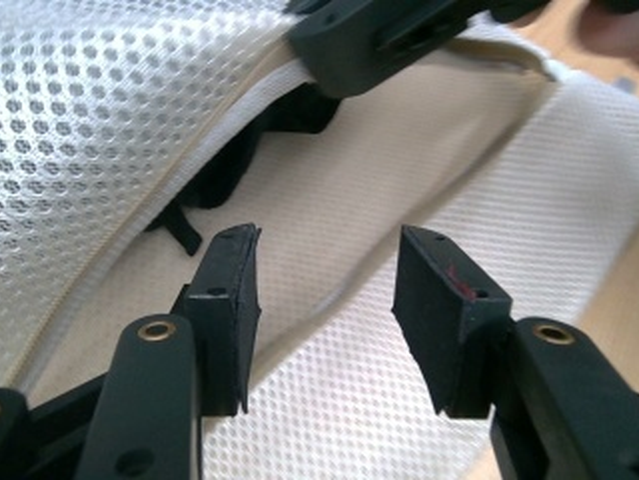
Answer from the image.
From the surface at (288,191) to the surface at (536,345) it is 15.3 cm.
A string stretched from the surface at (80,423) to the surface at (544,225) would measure 22.8 cm.
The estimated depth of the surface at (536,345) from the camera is 6.8 cm.
